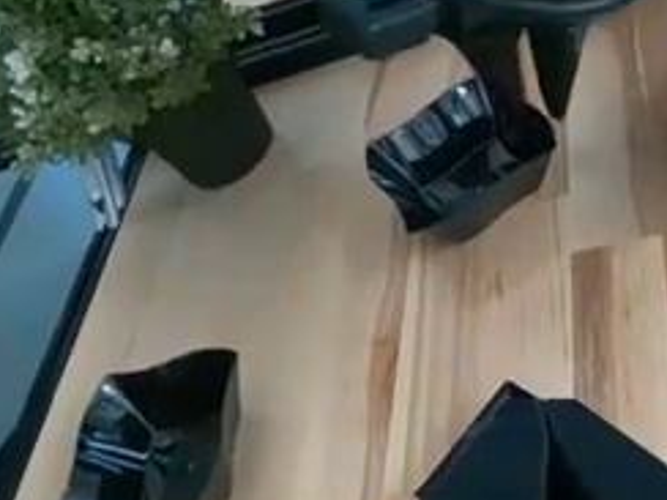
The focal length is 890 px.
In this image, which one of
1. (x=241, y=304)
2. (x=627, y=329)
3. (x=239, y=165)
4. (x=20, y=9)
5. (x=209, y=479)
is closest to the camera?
(x=627, y=329)

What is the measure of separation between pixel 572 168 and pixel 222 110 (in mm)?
224

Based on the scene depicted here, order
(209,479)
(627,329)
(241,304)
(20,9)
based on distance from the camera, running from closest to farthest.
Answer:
(627,329) < (209,479) < (20,9) < (241,304)

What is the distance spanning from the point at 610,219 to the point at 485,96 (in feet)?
0.316

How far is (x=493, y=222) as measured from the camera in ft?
1.490

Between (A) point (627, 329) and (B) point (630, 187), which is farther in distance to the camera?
(B) point (630, 187)

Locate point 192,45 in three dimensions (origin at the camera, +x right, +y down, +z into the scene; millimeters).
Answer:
(-71, -108, 486)

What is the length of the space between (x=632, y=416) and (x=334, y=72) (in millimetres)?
357

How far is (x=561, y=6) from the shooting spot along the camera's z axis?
350 millimetres

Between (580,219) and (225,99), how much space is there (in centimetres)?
24.1

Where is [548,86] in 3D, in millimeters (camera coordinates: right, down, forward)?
(107, -81, 429)

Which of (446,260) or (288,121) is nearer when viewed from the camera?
(446,260)

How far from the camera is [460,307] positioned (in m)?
0.429

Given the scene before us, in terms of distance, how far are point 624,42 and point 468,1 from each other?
16.4 centimetres

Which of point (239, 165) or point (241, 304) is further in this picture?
point (239, 165)

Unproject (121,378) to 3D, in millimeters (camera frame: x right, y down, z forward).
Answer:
(-106, 66, 472)

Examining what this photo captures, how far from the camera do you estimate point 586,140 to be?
45.7 centimetres

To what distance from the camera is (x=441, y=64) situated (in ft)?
1.853

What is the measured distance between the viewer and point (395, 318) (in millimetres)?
448

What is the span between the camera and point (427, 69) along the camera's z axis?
0.569 meters

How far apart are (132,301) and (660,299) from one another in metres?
0.328

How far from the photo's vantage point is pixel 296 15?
0.651 metres

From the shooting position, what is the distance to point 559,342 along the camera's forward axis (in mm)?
386
